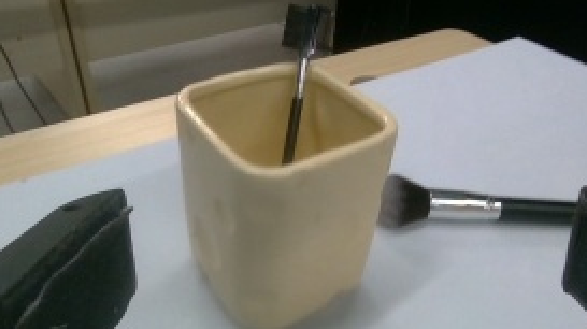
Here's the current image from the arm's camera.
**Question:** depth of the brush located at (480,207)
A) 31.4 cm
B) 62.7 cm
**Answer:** A

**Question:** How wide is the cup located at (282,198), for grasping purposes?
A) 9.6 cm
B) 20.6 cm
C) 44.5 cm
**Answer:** A

